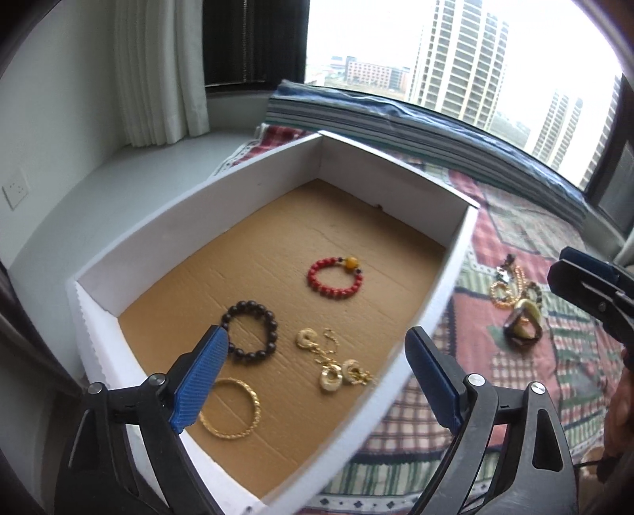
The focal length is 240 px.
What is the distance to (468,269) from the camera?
1.178ft

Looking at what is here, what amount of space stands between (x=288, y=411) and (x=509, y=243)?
1.773 feet

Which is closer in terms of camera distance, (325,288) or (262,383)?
(262,383)

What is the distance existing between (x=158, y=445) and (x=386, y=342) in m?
0.27

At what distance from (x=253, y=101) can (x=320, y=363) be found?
73.0cm

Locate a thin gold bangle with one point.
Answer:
(232, 408)

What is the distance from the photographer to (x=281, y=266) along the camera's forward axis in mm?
335

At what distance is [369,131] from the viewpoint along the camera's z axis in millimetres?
590

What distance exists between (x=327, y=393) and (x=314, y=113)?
0.66m

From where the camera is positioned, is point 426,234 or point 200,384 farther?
point 426,234

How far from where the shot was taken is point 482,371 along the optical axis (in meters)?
0.24

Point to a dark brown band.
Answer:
(523, 325)

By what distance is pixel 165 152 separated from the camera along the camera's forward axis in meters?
0.59

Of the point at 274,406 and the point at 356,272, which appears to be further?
the point at 356,272

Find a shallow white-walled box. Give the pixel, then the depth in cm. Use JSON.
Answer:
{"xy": [456, 254], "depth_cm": 23.8}

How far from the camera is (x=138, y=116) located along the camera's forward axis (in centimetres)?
54.8

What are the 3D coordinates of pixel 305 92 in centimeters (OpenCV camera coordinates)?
(-2.7, -50.2, 59.7)

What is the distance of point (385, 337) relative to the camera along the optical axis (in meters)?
0.28

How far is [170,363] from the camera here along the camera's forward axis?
0.23 m

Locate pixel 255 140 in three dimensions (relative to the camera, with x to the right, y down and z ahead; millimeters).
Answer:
(-160, -329, 590)
